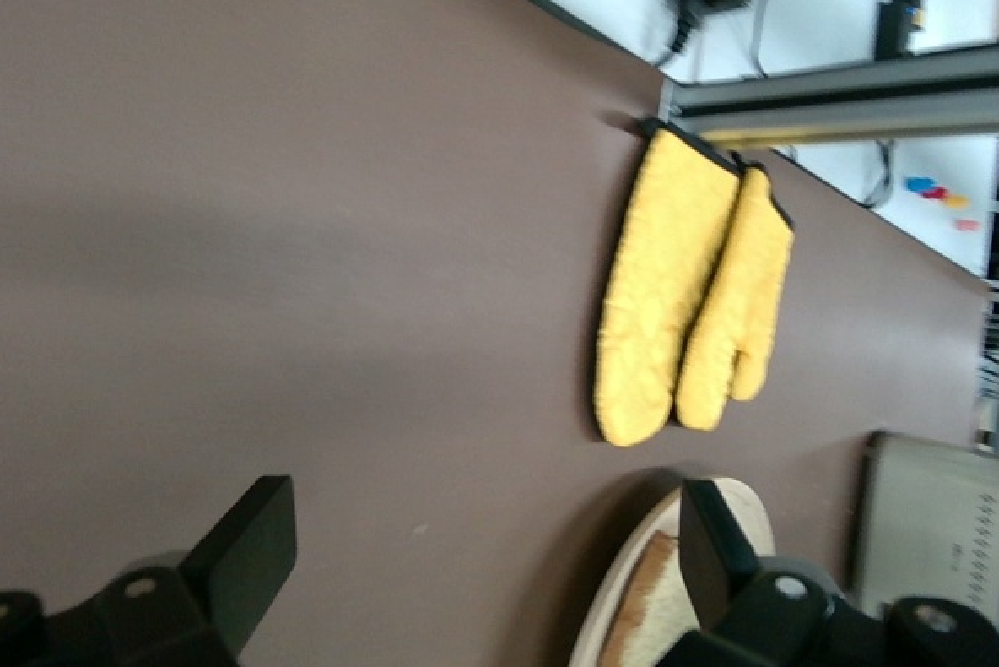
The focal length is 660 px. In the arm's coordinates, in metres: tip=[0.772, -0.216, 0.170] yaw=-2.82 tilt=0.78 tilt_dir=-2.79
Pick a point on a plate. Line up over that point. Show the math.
Plate: at (611, 610)
Spot straight below the gripper: (233, 397)
Error right in the picture ≈ 0.232 m
Error up in the picture ≈ -0.190 m
Picture right, in the arm's axes = (cos(yaw), sin(yaw)) = (cos(-2.82), sin(-2.82)) = (-0.949, -0.316)
Picture up, in the arm's axes = (-sin(yaw), cos(yaw)) = (0.316, -0.949)
Move = error right * picture right + error up * picture up = 0.232 * (-0.949, -0.316) + (-0.190) * (0.316, -0.949) = (-0.280, 0.107) m
Goal = tip + move = (0.772, -0.216) + (-0.280, 0.107) = (0.492, -0.109) m
Distance to move = sqrt((-0.280)^2 + 0.107^2) = 0.300 m
Lined up to begin with (within 0.02 m)? 0.300 >= 0.02, so no
